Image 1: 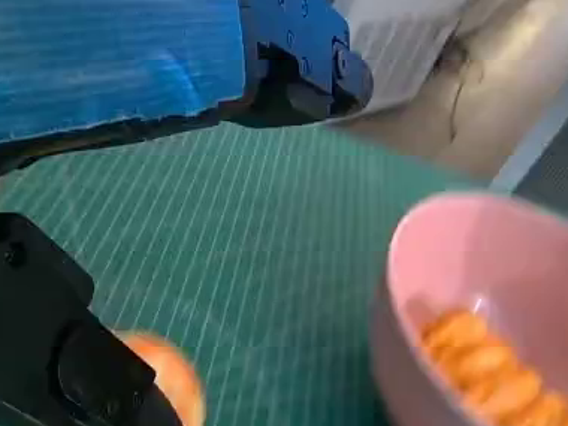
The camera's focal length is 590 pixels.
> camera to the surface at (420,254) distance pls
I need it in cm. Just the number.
35
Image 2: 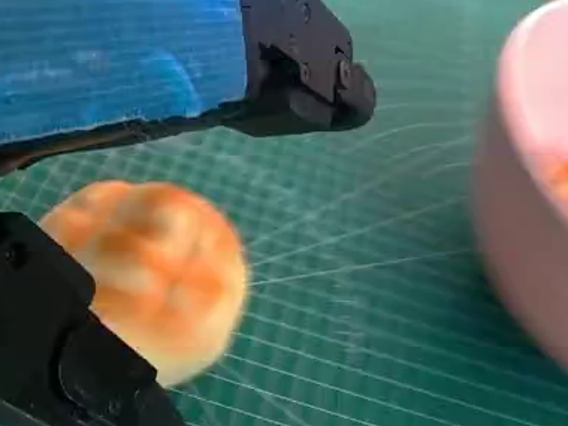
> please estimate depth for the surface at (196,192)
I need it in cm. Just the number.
26
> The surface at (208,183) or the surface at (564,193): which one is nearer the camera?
surface at (564,193)
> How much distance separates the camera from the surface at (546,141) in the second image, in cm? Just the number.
27
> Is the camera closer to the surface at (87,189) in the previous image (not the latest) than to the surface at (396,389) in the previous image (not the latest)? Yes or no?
No.
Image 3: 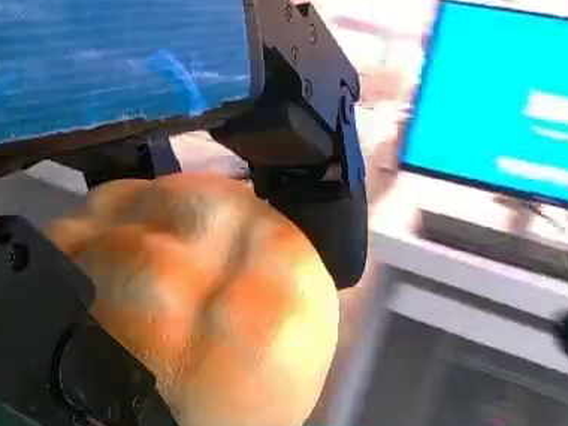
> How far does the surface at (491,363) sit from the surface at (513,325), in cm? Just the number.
27
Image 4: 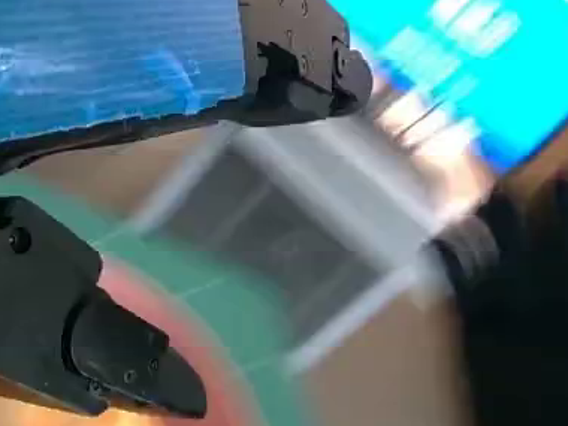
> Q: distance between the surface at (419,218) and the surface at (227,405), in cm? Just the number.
91
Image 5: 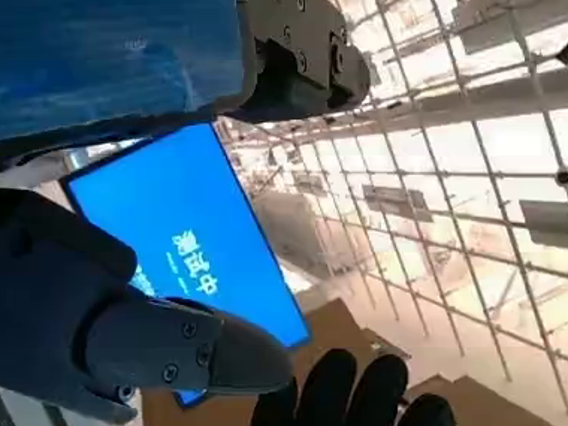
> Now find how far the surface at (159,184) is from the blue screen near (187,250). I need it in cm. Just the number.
16
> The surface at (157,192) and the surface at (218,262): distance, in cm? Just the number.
22
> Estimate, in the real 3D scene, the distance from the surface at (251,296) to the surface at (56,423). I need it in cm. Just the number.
50
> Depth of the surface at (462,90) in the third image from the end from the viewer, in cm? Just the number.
119
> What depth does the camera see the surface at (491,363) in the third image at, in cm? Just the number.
131
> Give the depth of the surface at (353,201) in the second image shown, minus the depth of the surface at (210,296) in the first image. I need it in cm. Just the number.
-8
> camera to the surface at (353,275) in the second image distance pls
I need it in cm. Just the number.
25
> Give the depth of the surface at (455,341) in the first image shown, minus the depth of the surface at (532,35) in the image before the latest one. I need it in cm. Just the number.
-87
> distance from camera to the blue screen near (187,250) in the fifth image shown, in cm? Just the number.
132
